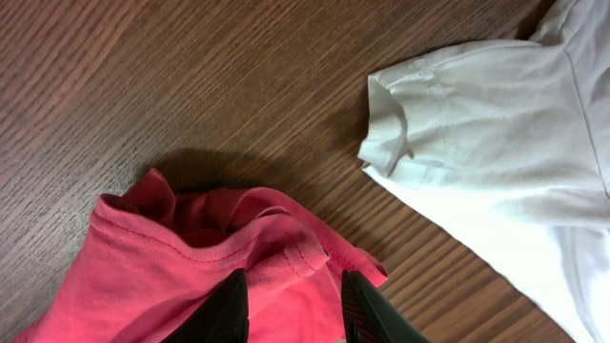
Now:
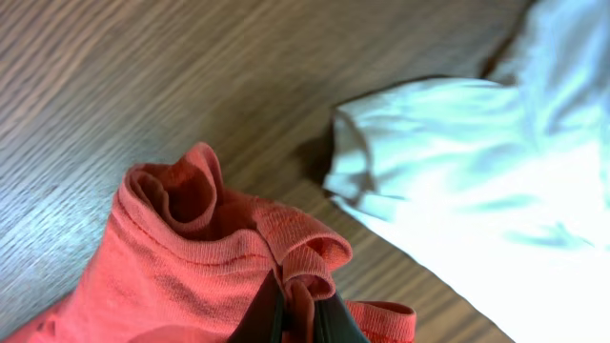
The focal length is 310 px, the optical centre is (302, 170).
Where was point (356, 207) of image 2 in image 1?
[390, 176]
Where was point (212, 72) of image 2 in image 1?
[244, 43]
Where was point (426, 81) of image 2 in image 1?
[462, 45]
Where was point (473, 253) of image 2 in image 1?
[511, 226]
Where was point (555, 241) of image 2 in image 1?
[602, 213]
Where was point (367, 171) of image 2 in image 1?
[403, 138]
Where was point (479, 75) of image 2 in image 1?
[519, 37]
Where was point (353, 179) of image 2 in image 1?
[388, 147]
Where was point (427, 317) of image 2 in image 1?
[462, 294]
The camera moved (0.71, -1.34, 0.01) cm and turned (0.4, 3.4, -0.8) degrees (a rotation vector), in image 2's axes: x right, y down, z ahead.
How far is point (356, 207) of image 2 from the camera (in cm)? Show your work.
Match in image 1: (390, 176)
Lens distortion: small
Corrected for the turn = (390, 176) rotated by (-0.4, -3.4, 0.8) degrees = (370, 179)
Parallax in y = 179 - 207 = -28 px
Pixels from centre = 179 - 170 = 9 px
Depth = (focal length * move down - pixels from centre * move ahead) / parallax = (310 * (-1.34) - 9 * 0.01) / (-28) = (-415.4 - 0.09) / (-28) = -415.49 / (-28) = 14.8 cm
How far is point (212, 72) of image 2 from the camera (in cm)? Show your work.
Match in image 1: (244, 43)
Lens distortion: small
Corrected for the turn = (244, 43) rotated by (-0.4, -3.4, 0.8) degrees = (227, 43)
Parallax in y = 43 - 72 = -29 px
Pixels from centre = 43 - 170 = -127 px
Depth = (focal length * move down - pixels from centre * move ahead) / parallax = (310 * (-1.34) - (-127) * 0.01) / (-29) = (-415.4 - (-1.27)) / (-29) = -414.13 / (-29) = 14.3 cm
